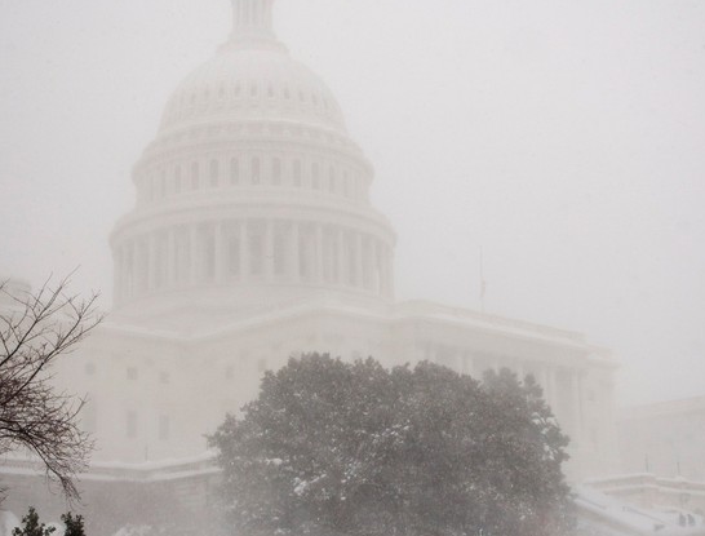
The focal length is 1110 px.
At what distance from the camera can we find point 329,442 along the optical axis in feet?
134

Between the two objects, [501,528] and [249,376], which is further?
[249,376]

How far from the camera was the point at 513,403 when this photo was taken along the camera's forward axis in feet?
147

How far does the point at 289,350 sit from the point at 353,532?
37.3m

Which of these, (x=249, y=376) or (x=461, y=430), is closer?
(x=461, y=430)

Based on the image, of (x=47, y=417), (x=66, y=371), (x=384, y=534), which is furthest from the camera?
(x=66, y=371)

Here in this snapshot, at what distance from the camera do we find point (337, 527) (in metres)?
39.3

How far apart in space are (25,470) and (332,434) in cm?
1663

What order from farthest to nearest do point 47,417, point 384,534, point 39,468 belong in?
point 39,468
point 384,534
point 47,417

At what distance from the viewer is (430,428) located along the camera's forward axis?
4037cm

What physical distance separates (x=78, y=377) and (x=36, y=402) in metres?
66.4

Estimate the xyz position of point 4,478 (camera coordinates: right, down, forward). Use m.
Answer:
(-15.32, 9.27, 48.27)

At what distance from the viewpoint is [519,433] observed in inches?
1719

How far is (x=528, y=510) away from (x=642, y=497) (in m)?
31.4

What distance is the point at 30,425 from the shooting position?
520 inches

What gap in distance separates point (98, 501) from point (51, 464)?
128 ft

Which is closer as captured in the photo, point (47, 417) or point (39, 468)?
point (47, 417)

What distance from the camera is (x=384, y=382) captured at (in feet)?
141

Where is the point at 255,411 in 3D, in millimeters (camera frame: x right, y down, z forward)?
(-3895, 5728, 44156)

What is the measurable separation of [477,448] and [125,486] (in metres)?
20.5

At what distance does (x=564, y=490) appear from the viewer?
4447cm

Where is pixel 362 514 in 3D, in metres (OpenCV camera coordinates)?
(0.34, 8.67, 38.99)

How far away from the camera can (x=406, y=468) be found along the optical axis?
130 ft
